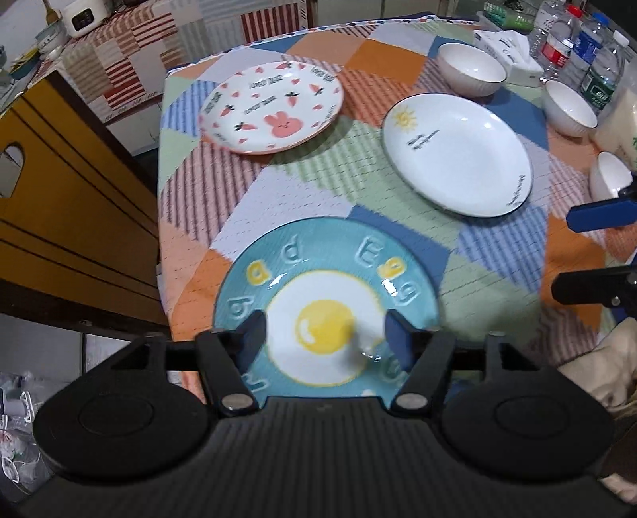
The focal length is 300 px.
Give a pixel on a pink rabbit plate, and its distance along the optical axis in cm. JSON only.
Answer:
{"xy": [273, 106], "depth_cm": 39.0}

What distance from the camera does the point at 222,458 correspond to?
43 mm

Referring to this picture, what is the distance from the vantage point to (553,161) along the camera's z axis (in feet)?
1.127

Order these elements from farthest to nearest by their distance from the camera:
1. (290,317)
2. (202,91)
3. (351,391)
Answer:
1. (202,91)
2. (290,317)
3. (351,391)

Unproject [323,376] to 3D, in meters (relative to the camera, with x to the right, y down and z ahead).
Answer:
(0.002, 0.116, 0.248)

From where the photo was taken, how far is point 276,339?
263 millimetres

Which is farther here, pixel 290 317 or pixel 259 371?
pixel 290 317

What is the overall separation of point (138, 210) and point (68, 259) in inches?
9.39

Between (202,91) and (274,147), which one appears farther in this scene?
(202,91)

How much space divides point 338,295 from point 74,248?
417 millimetres

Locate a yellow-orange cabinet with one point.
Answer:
(60, 191)

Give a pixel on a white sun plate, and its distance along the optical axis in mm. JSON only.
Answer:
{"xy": [458, 154], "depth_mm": 335}

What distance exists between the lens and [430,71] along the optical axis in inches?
16.89

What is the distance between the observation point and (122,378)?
0.060m

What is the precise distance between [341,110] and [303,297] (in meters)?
0.268

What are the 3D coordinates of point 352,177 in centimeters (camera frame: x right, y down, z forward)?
(3.6, -8.0, 34.1)

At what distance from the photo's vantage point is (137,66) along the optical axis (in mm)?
929

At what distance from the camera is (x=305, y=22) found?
3.459 feet

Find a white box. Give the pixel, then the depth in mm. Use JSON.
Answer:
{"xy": [514, 52], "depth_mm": 384}

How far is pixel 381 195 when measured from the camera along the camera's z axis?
329mm

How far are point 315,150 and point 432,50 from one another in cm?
36.2
